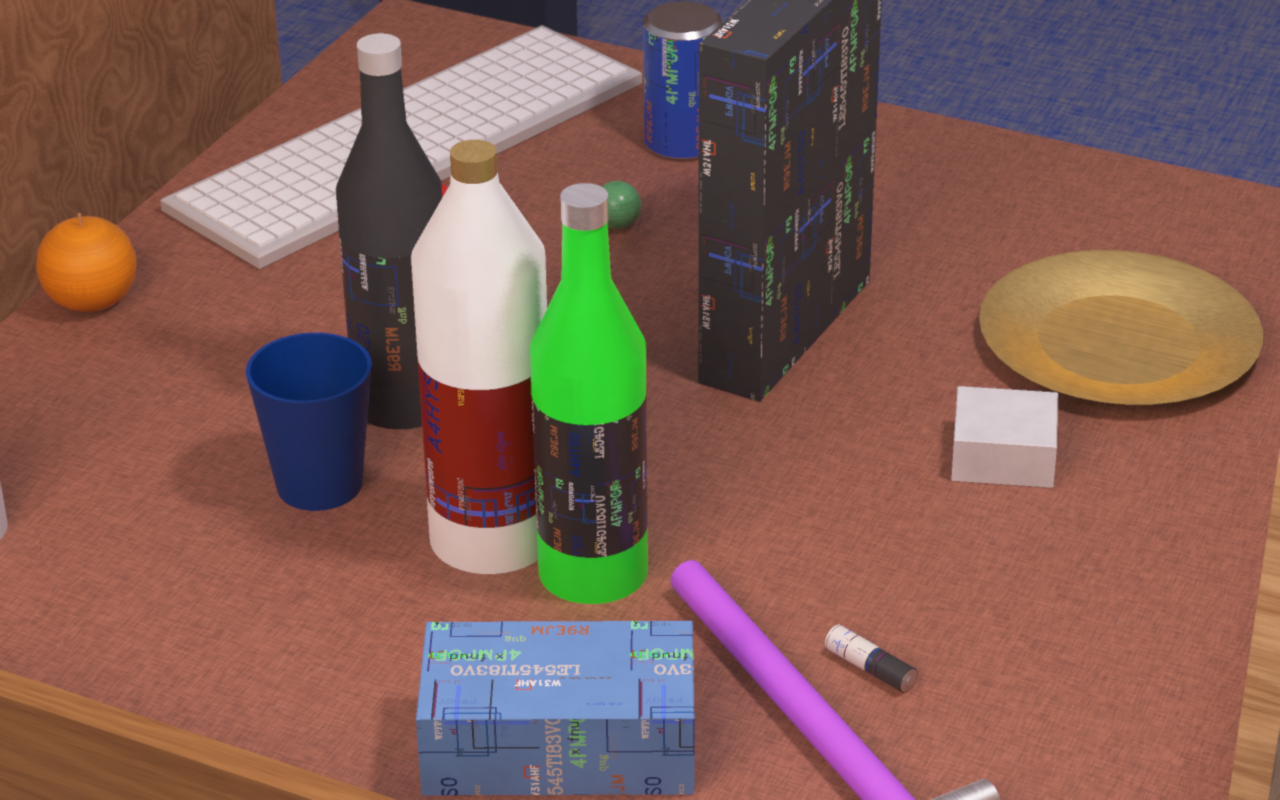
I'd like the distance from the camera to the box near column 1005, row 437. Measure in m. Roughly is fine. ~2.0 metres.
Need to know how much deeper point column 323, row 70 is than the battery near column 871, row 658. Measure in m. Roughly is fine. ~0.7 metres.
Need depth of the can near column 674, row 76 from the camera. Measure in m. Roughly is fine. ~2.4 metres.
